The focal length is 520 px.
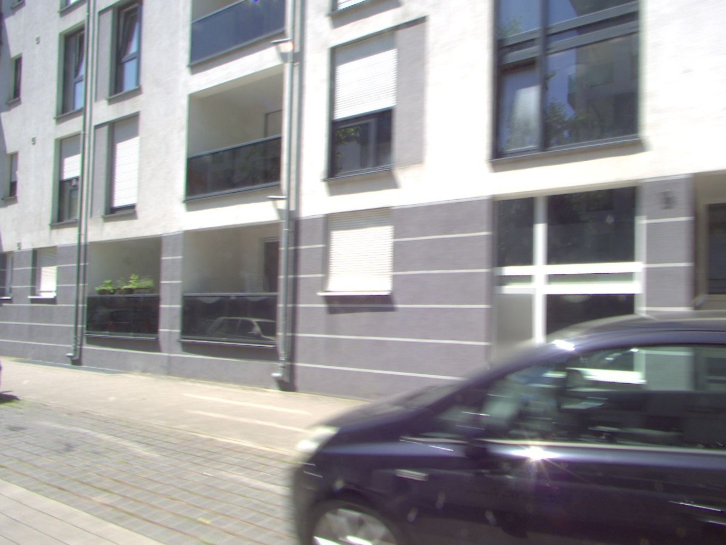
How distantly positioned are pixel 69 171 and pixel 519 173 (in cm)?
1294

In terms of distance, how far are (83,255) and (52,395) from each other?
5.92 meters

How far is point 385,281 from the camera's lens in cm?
840

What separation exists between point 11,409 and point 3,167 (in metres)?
15.4

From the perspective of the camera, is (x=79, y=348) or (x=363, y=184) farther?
(x=79, y=348)

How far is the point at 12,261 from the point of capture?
55.9 feet

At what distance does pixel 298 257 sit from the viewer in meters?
9.50

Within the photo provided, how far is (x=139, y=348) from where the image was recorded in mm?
12263

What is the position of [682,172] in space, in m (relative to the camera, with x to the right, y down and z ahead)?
(3.80, -1.15, 5.86)

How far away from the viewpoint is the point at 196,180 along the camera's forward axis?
1188 cm

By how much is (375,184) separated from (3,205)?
554 inches

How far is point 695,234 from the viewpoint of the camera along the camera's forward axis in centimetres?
604

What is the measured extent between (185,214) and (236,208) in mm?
1604

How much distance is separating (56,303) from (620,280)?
14199mm

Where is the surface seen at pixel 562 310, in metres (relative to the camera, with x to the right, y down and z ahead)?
(3.28, 0.59, 8.23)

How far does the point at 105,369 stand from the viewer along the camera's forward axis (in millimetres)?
12405

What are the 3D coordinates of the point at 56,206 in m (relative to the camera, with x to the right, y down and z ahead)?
(-8.31, -1.70, 15.24)

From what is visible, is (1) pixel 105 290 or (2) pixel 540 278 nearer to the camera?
(2) pixel 540 278

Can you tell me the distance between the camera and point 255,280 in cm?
1232

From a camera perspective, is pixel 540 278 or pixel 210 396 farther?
pixel 210 396

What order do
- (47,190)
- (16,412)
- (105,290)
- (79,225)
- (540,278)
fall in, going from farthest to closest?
(47,190), (79,225), (105,290), (16,412), (540,278)

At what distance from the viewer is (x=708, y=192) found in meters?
7.37

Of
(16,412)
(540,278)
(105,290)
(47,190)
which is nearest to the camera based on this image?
(540,278)
